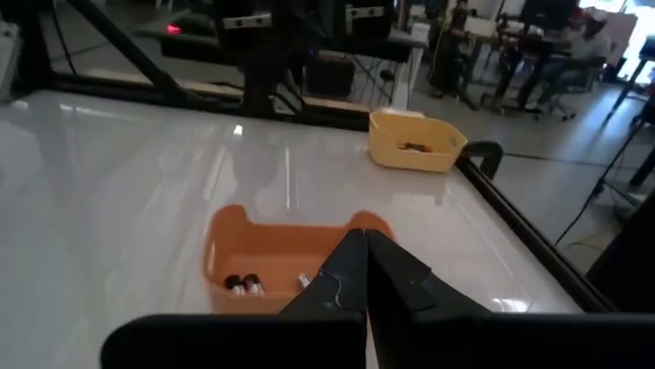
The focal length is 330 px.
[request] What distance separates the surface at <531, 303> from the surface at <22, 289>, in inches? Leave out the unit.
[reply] 17.9
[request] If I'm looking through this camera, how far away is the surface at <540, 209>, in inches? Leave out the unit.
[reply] 88.9
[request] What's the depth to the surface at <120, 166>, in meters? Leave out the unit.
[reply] 0.421
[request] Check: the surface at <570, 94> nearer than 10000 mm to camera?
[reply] Yep
